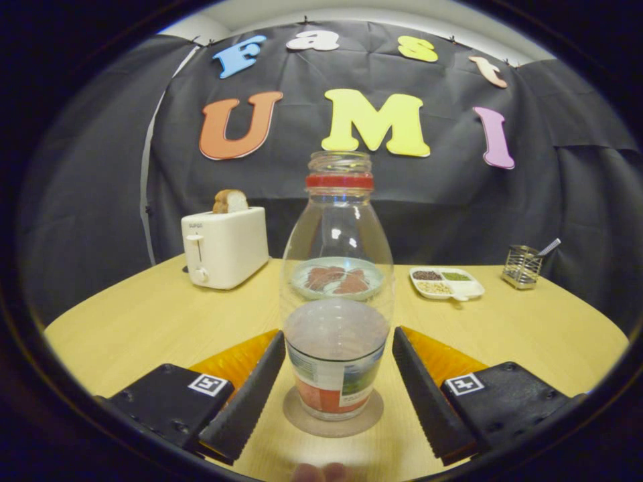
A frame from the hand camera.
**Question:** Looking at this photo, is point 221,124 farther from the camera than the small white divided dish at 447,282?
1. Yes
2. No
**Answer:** 1.

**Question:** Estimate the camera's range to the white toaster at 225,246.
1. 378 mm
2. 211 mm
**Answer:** 1.

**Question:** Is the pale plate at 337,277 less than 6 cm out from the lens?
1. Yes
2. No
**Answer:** 2.

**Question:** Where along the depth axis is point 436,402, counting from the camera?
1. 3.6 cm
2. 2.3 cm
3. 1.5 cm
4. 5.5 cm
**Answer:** 4.

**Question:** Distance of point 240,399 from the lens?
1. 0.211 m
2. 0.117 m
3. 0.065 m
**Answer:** 3.

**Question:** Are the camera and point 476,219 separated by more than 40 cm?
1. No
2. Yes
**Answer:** 2.

